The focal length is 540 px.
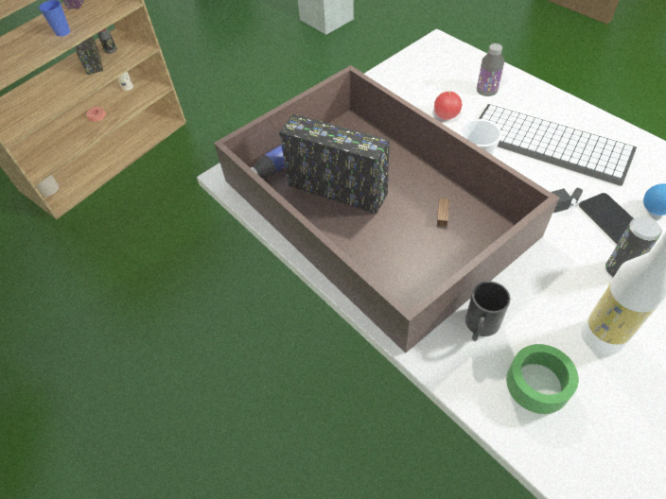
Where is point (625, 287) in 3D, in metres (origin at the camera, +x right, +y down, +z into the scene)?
(0.446, 0.058, 0.824)

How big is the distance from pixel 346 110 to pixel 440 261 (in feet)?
1.70

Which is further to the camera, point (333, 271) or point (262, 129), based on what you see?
point (262, 129)

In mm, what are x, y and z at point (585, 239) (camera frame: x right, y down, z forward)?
(519, -21, 1113)

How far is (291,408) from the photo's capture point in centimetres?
159.7

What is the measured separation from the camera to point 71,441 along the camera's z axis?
1.57 metres

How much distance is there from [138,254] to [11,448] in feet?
2.43

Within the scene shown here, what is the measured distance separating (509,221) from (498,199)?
0.05 metres

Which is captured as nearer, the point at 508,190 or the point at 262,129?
the point at 508,190

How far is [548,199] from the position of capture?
1026 mm

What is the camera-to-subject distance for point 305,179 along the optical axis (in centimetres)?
120.0

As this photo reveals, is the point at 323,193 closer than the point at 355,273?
No

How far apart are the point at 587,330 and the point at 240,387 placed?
1.05 metres

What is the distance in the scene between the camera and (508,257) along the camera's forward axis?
3.432 ft

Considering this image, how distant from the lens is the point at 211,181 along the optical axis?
127.7 centimetres

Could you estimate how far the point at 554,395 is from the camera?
871 millimetres

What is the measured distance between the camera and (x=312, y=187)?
1.21 m
